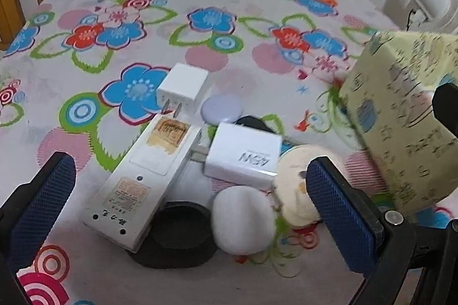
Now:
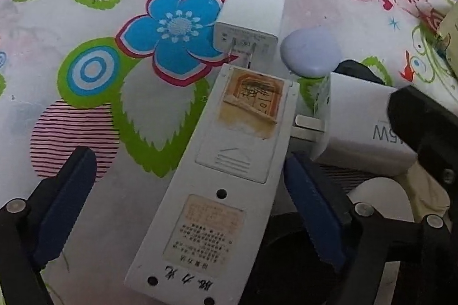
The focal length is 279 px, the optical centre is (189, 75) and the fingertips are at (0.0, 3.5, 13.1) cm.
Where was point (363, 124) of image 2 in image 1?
[234, 151]
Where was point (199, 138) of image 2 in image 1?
[133, 151]
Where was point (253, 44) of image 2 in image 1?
[180, 103]
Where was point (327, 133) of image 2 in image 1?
[208, 155]
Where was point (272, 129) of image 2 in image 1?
[175, 150]
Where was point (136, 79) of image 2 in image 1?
[107, 119]
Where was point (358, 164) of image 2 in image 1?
[233, 177]
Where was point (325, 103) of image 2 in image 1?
[213, 139]
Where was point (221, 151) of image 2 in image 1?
[144, 158]
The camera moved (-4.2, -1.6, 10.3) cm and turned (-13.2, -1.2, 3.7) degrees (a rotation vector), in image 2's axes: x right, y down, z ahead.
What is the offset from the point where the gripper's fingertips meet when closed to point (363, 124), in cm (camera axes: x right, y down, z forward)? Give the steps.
In image 1: (234, 151)
Lens distortion: too large to triangulate
Depth ≈ 11.4 cm
Right of the camera ≈ 8.4 cm
Down from the camera ≈ 2.4 cm
From the fingertips = (right, down, depth) − fingertips = (8.4, 2.4, 11.4) − (0.0, 3.5, 13.1) = (8.4, -1.1, -1.7) cm
Between the fingers? no
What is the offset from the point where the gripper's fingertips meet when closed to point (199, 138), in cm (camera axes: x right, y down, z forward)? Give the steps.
In image 1: (133, 151)
Lens distortion: small
Corrected for the turn = (133, 151) rotated by (13.2, 1.2, -3.7) degrees = (144, 88)
Disparity in x = 144 − 199 = -55 px
Pixels from centre = 144 − 189 = -45 px
Depth = (focal length × move right − pixels from centre × move ahead) / disparity = (279 × (-4.2) − (-45) × 10.3) / (-55) = (-1171.8 − (-463.5)) / (-55) = -708.3 / (-55) = 12.9 cm
Right of the camera = (x − centre x) × depth / focal length = (199 − 189) × 12.9 / 279 = 0.5 cm
Down from the camera = (y − centre y) × depth / focal length = (138 − 75) × 12.9 / 279 = 2.9 cm
From the fingertips = (right, down, depth) − fingertips = (0.5, 2.9, 12.9) − (0.0, 3.5, 13.1) = (0.5, -0.6, -0.2) cm
Between the fingers? yes
